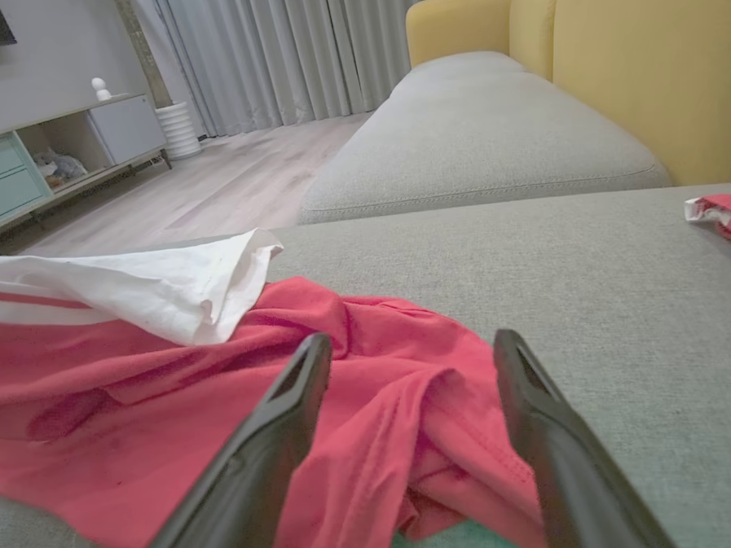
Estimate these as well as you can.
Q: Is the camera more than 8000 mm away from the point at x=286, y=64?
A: No
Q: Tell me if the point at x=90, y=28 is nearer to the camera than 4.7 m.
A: Yes
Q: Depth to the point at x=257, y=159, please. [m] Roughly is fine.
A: 2.73 m
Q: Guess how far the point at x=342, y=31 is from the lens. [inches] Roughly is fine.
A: 132 in
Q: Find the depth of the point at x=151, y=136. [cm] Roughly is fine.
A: 284 cm
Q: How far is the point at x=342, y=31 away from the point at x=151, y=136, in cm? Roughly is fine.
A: 167 cm
